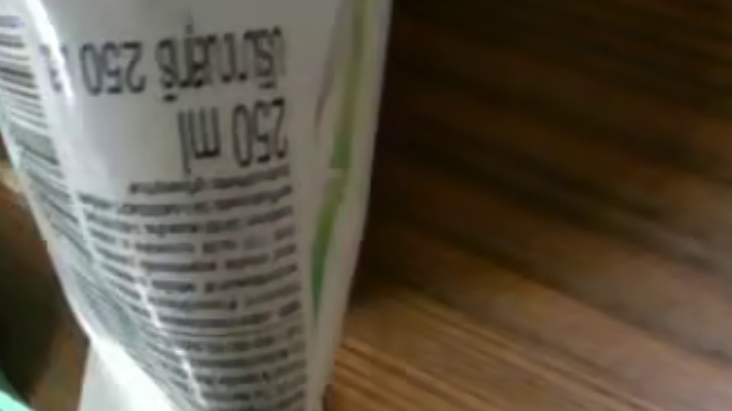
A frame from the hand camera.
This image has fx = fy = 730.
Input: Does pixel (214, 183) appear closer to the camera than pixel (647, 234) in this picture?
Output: Yes.
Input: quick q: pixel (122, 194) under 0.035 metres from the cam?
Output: No.
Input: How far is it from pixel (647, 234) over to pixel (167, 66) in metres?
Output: 0.062 metres.
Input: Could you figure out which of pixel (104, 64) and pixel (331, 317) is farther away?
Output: Pixel (331, 317).
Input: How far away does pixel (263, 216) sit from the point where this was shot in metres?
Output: 0.072 metres.
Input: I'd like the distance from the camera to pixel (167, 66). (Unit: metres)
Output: 0.065 metres.
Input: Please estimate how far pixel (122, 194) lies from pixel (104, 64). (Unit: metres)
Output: 0.013 metres.
